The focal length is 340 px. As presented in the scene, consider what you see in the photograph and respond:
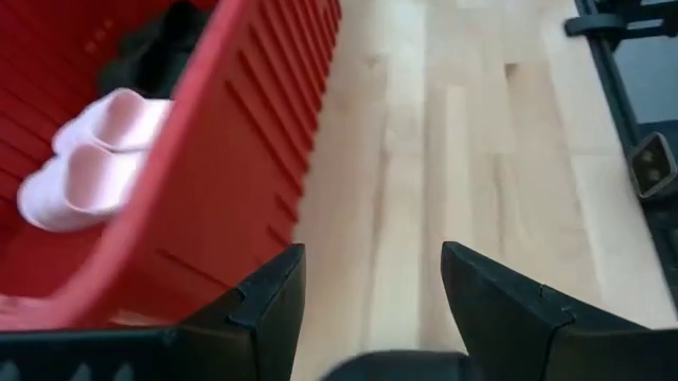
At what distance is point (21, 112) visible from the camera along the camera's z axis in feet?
1.534

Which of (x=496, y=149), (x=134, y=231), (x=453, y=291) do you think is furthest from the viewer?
(x=496, y=149)

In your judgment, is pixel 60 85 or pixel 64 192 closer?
pixel 64 192

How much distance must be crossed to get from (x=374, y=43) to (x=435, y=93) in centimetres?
13.8

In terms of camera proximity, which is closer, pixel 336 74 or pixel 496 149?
pixel 496 149

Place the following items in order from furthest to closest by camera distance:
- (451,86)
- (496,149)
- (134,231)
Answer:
(451,86) → (496,149) → (134,231)

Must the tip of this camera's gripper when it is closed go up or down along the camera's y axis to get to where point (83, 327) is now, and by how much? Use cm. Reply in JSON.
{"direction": "down", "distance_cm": 3.7}

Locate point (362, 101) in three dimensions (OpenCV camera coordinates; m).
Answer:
(0.027, -0.120, 0.442)

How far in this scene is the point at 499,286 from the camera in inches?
2.88

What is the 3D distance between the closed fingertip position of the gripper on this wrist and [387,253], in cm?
22.6

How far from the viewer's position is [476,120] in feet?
1.270

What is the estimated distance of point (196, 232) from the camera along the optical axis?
20.9 centimetres

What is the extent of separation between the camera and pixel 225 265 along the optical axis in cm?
24.6

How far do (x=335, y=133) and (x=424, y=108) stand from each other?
0.366 ft

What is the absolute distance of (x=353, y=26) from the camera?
52.7 cm

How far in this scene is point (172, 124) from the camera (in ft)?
0.613

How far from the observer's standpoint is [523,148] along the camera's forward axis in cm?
35.6

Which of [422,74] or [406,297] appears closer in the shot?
[406,297]

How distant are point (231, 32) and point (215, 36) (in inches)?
0.50

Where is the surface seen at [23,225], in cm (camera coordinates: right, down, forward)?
(-42.7, 4.3, 45.6)

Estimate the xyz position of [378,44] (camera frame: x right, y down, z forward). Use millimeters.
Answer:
(53, -214, 491)

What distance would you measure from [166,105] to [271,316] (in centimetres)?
49.1

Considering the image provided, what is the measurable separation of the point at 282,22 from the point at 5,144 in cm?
42.5

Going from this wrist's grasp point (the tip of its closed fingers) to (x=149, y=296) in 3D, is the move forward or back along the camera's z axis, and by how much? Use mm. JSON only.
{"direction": "forward", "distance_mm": 65}

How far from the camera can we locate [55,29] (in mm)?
509

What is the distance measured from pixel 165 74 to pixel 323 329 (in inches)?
17.64

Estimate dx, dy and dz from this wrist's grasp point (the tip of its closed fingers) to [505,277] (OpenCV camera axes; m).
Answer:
(0.027, 0.000, -0.032)
